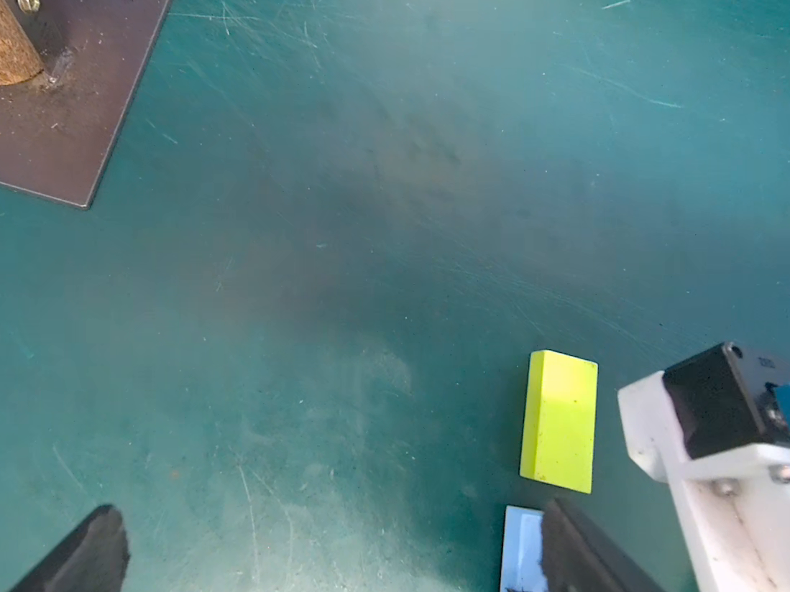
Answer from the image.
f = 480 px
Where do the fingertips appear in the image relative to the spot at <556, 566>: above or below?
The fingertips appear above the spot at <556, 566> in the image.
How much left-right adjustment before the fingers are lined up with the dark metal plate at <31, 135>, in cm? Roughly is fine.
Just about 16 cm left.
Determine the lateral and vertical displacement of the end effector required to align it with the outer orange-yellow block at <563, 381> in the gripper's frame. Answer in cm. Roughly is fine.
The gripper should go 11 cm right and 8 cm down.
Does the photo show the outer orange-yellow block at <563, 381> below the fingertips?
No.
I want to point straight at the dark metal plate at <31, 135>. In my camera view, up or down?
Up, toward the dark metal plate at <31, 135>.
